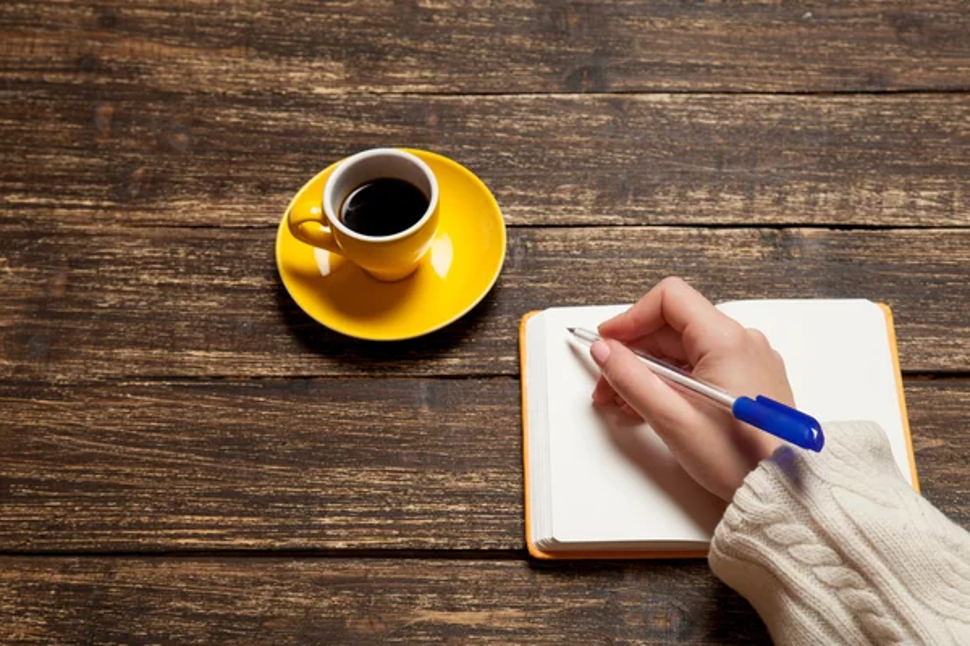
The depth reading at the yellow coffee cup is seventy-seven centimetres.
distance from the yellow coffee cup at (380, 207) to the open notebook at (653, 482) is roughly twenty-two centimetres
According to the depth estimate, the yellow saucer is seventy-eight centimetres from the camera.
